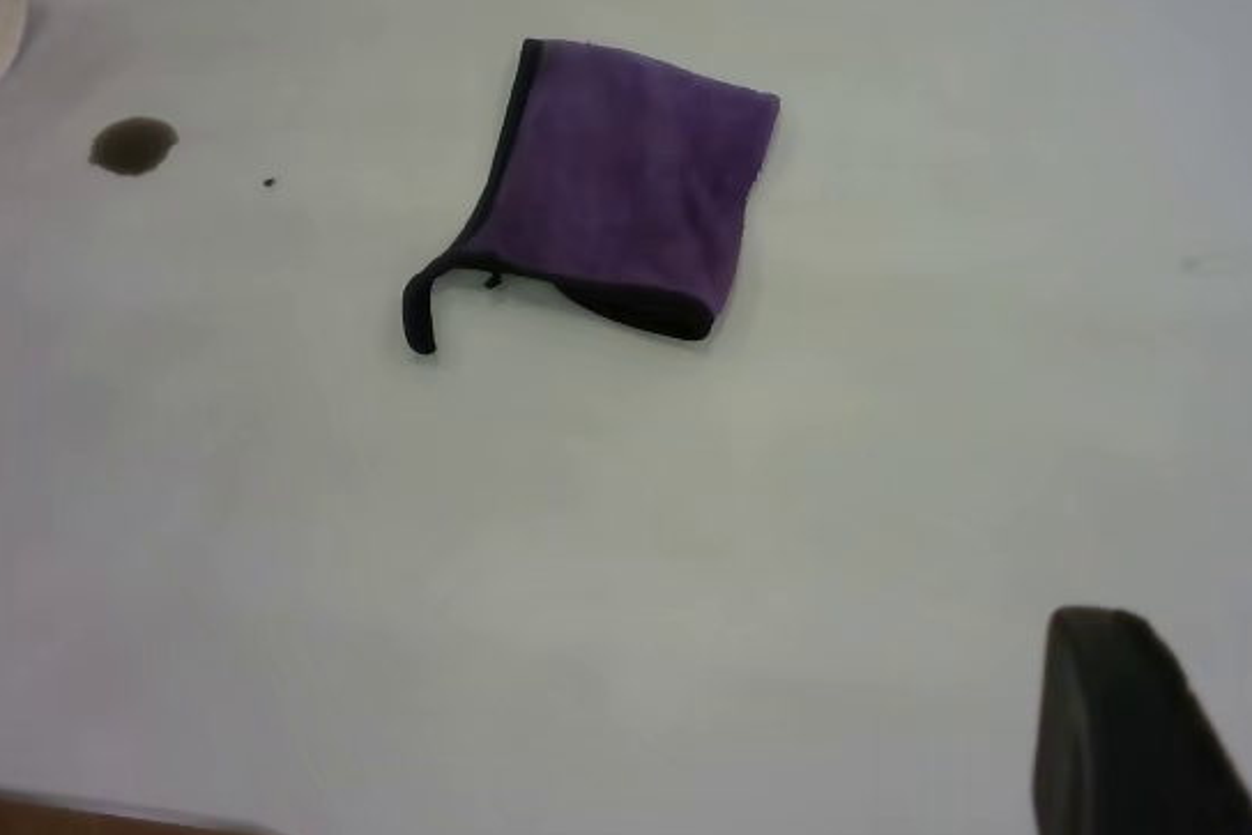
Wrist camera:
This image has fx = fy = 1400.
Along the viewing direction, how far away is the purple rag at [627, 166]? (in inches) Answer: 22.6 inches
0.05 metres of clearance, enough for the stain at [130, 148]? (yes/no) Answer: Yes
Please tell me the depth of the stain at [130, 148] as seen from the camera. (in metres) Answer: 0.579 metres
